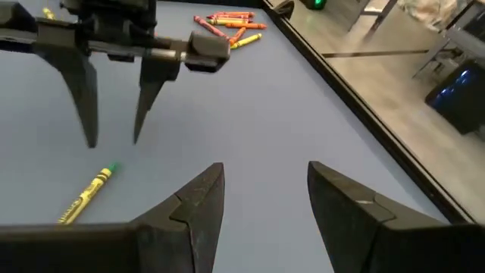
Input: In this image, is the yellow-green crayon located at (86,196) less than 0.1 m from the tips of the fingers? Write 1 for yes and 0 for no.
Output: 0
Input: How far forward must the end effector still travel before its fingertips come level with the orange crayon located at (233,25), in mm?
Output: Roughly 412 mm.
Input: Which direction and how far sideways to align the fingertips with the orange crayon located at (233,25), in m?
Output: 0.030 m to the left.
